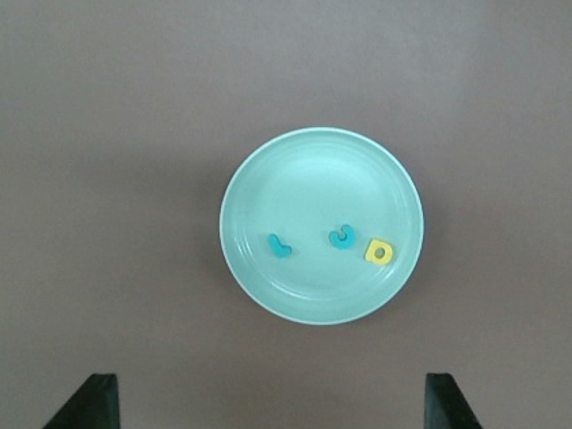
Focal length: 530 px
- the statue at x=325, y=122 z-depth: not visible
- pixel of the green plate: x=319, y=175
